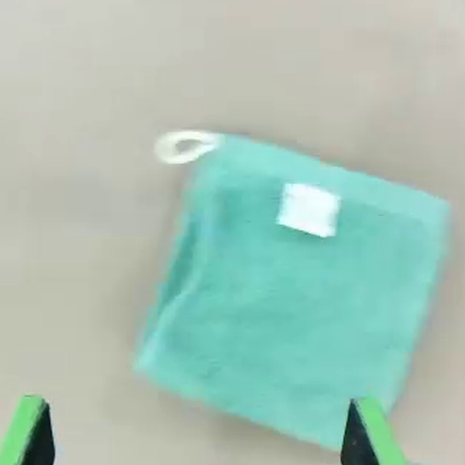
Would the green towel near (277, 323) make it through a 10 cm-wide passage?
No
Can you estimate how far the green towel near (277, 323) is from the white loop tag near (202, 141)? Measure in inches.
Roughly 5.3 in
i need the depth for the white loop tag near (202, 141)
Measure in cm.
Roughly 35.7 cm
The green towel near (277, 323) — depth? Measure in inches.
Roughly 12.5 in
